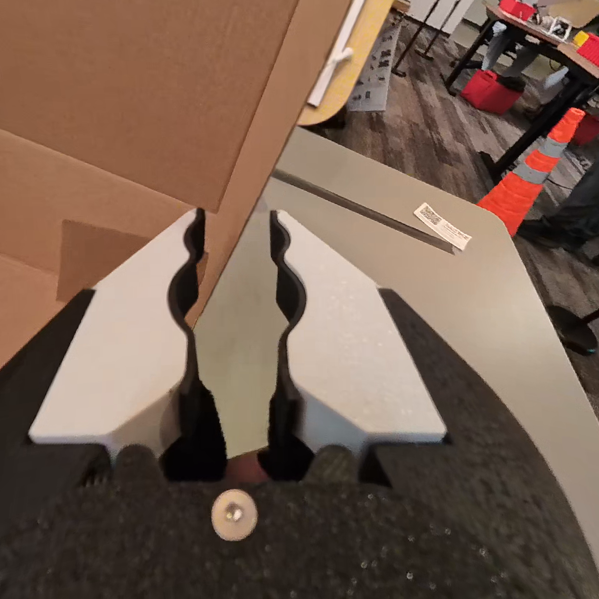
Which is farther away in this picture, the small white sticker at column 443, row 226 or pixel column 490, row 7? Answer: pixel column 490, row 7
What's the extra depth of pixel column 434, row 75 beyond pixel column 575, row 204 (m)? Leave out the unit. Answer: 1.84
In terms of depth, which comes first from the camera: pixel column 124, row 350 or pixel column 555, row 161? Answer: pixel column 124, row 350
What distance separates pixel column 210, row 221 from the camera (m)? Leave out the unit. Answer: 0.23
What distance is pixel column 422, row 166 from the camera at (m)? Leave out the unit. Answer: 2.45
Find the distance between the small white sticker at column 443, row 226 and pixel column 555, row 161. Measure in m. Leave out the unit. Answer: 1.33
